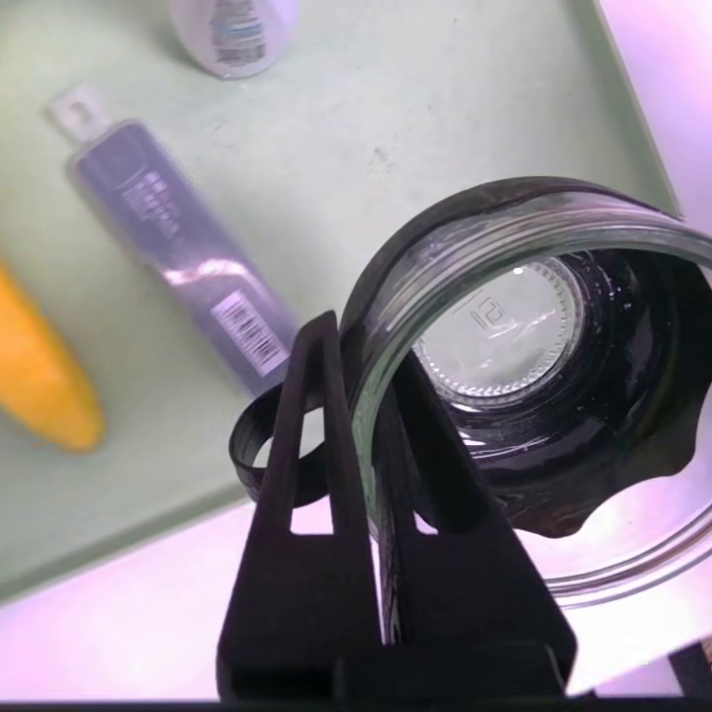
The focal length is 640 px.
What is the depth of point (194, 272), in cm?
25.6
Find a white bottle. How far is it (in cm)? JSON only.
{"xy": [231, 31], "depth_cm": 22.9}
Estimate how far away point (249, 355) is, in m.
0.257
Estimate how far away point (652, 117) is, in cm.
28.4
